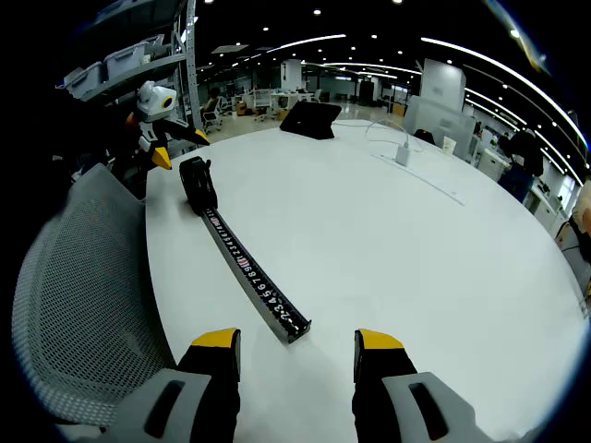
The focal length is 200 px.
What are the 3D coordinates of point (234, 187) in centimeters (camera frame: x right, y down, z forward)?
(-11.3, -8.2, 33.3)

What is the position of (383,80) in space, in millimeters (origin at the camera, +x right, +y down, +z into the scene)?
(2466, -4349, 3898)

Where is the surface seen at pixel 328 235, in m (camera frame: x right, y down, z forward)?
(0.040, 0.003, 0.249)

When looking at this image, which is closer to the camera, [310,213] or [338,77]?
[310,213]

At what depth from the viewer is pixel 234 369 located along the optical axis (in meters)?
0.07

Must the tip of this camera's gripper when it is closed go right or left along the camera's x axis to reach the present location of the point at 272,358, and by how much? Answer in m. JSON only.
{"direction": "left", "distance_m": 0.025}

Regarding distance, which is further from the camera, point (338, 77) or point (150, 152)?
point (338, 77)

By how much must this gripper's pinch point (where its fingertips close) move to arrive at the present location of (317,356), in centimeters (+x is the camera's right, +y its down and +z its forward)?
(1.4, 4.6, 2.0)

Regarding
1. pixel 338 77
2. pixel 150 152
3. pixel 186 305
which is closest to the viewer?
pixel 186 305

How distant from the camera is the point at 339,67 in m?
4.08

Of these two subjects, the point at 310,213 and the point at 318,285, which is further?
the point at 310,213

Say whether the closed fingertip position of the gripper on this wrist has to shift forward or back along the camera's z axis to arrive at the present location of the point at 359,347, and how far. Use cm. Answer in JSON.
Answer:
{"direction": "back", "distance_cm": 4.6}

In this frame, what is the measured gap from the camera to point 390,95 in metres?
4.02

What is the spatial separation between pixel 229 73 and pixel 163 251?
610.1cm

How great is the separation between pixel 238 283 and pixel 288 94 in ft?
15.57

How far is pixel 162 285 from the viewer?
0.625 feet

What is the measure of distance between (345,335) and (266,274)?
10.1cm

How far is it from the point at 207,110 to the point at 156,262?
4910 millimetres

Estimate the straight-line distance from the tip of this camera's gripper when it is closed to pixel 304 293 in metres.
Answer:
0.07

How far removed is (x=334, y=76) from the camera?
168.46 inches

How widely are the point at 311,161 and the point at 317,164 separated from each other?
17mm

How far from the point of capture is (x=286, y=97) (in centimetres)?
374.5

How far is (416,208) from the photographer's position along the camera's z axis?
0.30 metres

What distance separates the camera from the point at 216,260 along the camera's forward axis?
22.0 centimetres

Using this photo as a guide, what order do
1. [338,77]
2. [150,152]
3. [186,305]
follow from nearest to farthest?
[186,305] < [150,152] < [338,77]

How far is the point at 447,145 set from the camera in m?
0.61

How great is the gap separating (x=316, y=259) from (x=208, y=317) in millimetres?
135
